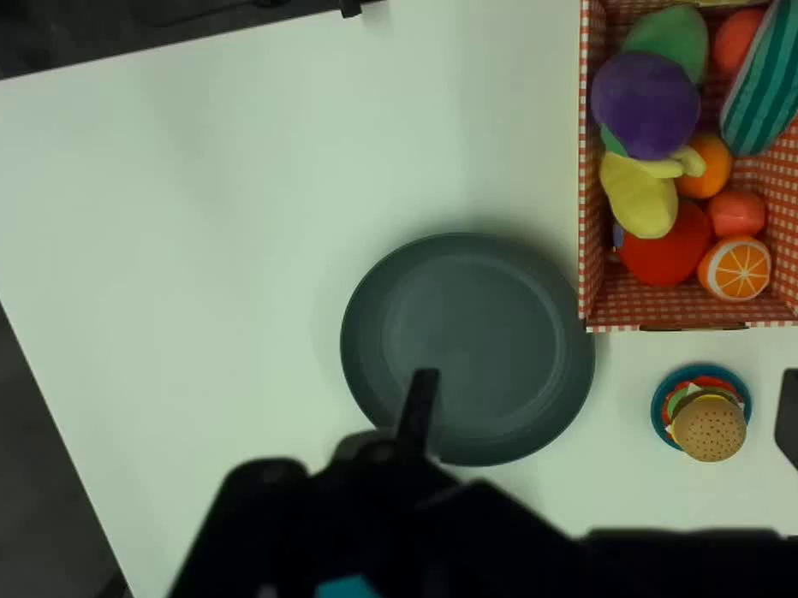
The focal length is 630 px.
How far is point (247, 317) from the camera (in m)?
0.67
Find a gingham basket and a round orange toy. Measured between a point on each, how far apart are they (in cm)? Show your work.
Gingham basket: pixel (622, 304), depth ≈ 54.8 cm
Round orange toy: pixel (701, 186), depth ≈ 52.3 cm
Gap in the image plane ≈ 11.5 cm
Depth gap = 54.8 − 52.3 = 2.5 cm
Distance = √(gap in the image plane² + depth gap²) = √(11.5² + 2.5²) = 11.8 cm
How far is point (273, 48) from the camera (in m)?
0.57
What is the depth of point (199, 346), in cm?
68.1
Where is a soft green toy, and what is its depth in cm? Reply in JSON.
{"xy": [667, 35], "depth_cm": 46.9}
